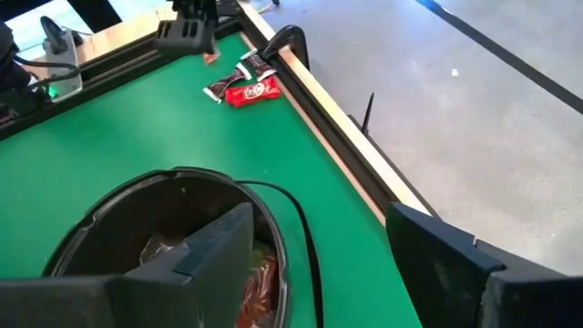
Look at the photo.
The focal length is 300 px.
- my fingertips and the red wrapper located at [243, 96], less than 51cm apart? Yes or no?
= yes
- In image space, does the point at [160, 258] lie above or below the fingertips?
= below
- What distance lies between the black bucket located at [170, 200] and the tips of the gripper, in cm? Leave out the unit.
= 19.7
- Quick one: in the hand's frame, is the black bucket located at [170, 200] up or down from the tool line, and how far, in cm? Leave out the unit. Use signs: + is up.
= -6.7
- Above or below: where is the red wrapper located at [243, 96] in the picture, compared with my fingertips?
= above
